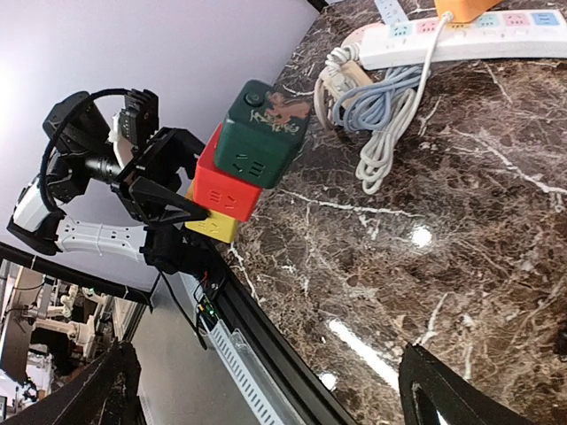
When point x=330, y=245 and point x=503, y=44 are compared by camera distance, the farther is point x=330, y=245.
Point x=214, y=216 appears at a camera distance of 295 millimeters.
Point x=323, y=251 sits 426 millimeters from the camera.
